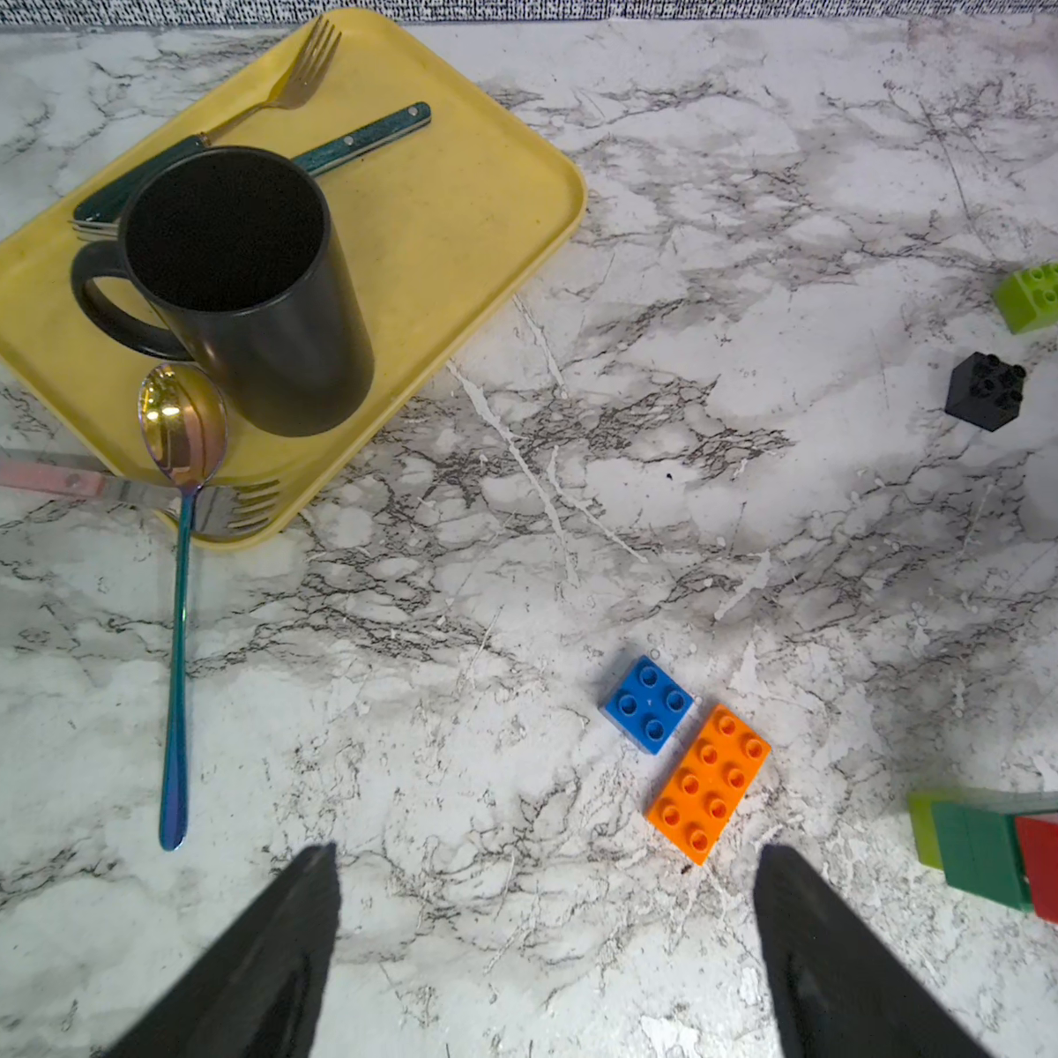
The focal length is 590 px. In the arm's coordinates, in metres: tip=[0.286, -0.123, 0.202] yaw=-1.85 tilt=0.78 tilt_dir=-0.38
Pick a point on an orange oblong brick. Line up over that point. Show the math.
Orange oblong brick: at (716, 773)
Going straight down, the gripper lands at: (496, 786)
Error right in the image ≈ 0.102 m
Error up in the image ≈ 0.005 m
Image right, in the arm's axes = (cos(yaw), sin(yaw)) = (cos(-1.85), sin(-1.85)) = (-0.276, -0.961)
Image up, in the arm's axes = (-sin(yaw), cos(yaw)) = (0.961, -0.276)
Move = error right · image right + error up · image up = 0.102 · (-0.276, -0.961) + 0.005 · (0.961, -0.276) = (-0.023, -0.099) m
New position = tip + move = (0.286, -0.123) + (-0.023, -0.099) = (0.263, -0.222) m
Length of the move = √((-0.023)² + (-0.099)²) = 0.102 m
Lined up to begin with (within 0.02 m)? 0.102 ≥ 0.02, so no
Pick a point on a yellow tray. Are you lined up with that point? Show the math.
Yellow tray: at (458, 207)
Going straight down, the gripper lands at: (496, 786)
Error right in the image ≈ -0.030 m
Error up in the image ≈ 0.303 m
Image right, in the arm's axes = (cos(yaw), sin(yaw)) = (cos(-1.85), sin(-1.85)) = (-0.276, -0.961)
Image up, in the arm's axes = (-sin(yaw), cos(yaw)) = (0.961, -0.276)
Move = error right · image right + error up · image up = -0.030 · (-0.276, -0.961) + 0.303 · (0.961, -0.276) = (0.299, -0.055) m
New position = tip + move = (0.286, -0.123) + (0.299, -0.055) = (0.585, -0.178) m
Length of the move = √(0.299² + (-0.055)²) = 0.304 m
Lined up (within 0.02 m)? 0.304 ≥ 0.02, so no
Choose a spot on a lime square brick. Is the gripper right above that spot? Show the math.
Lime square brick: at (1039, 295)
Going straight down, the gripper lands at: (496, 786)
Error right in the image ≈ 0.318 m
Error up in the image ≈ 0.256 m
Image right, in the arm's axes = (cos(yaw), sin(yaw)) = (cos(-1.85), sin(-1.85)) = (-0.276, -0.961)
Image up, in the arm's axes = (-sin(yaw), cos(yaw)) = (0.961, -0.276)
Move = error right · image right + error up · image up = 0.318 · (-0.276, -0.961) + 0.256 · (0.961, -0.276) = (0.158, -0.376) m
New position = tip + move = (0.286, -0.123) + (0.158, -0.376) = (0.444, -0.499) m
Length of the move = √(0.158² + (-0.376)²) = 0.408 m
Lined up (within 0.02 m)? 0.408 ≥ 0.02, so no
